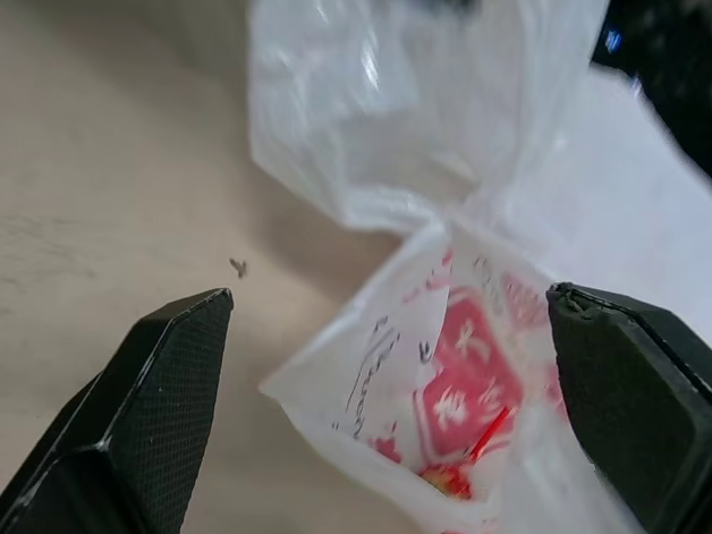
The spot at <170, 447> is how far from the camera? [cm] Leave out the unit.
6.9
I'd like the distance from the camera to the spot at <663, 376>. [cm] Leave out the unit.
6.4
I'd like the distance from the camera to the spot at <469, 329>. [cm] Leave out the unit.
19.0
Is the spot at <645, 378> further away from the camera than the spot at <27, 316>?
No.
